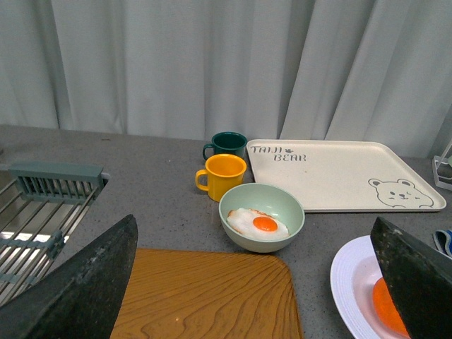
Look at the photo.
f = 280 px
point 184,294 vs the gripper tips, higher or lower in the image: lower
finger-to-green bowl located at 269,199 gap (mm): 410
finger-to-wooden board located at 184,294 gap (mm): 308
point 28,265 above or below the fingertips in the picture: below
